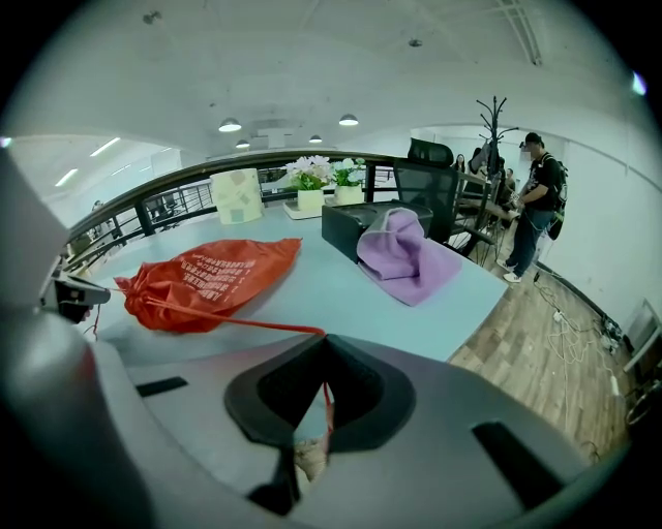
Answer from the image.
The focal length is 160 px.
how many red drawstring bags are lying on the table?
there is one red drawstring bag on the table.
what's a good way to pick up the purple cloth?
pinch a loose fold of it and lift it straight up gently.
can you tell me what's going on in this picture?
a gripper is over a pale table in an office-like room, with various items on the table and people in the background.
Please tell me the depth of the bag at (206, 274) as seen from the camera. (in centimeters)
Roughly 22.6 centimeters from the viewpoint.
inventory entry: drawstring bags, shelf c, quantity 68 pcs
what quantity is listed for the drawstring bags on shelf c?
the listed quantity is 68 pcs.
